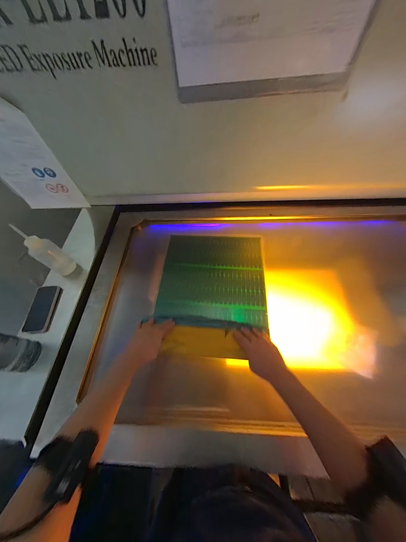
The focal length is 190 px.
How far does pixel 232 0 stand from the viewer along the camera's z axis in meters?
0.278

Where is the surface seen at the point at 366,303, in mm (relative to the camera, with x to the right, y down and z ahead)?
(835, 165, 947)

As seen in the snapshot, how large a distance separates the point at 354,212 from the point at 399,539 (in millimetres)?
1052

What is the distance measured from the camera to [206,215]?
106.0 cm

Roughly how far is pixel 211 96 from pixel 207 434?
76.2 cm

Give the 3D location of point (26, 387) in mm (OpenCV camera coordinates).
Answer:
(-474, 312, 497)

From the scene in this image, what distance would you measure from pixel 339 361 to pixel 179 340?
2.294 ft

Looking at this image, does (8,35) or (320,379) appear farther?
(320,379)

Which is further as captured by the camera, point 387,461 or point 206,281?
point 206,281

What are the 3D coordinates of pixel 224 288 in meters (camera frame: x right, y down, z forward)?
(0.079, 0.063, 0.676)

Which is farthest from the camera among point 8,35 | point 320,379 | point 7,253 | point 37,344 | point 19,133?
point 7,253

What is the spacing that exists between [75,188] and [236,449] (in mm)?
825

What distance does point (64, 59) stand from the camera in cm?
33.0

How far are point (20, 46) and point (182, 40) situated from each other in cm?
28.1

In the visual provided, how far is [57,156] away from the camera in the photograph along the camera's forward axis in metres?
0.477

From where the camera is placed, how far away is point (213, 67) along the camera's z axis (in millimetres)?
335

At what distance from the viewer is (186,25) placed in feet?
0.960

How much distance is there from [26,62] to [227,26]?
36.2 cm

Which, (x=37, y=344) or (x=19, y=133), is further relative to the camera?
(x=37, y=344)

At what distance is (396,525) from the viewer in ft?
0.772

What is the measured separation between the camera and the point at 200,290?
68.2 centimetres

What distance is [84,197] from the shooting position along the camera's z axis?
58.9cm

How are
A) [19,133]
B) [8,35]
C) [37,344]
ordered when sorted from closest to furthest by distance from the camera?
[8,35] → [19,133] → [37,344]
